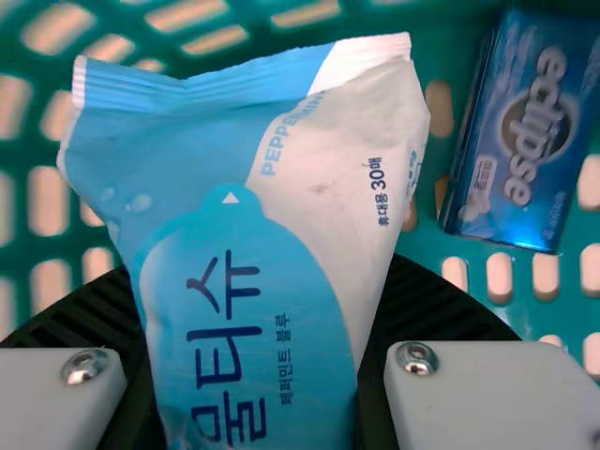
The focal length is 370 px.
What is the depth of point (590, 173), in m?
0.145
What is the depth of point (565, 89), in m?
0.125
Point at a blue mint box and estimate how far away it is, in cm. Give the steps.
Position in the image: (523, 142)
Opposite edges: (468, 113), (588, 143)
Apparent span = sqrt((588 - 468)^2 + (143 - 113)^2) = 124 px
Physical span: about 4.2 cm
Depth = focal length * physical span / apparent span = 370 * 4.2 / 124 = 12.5 cm
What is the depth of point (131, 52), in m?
0.123
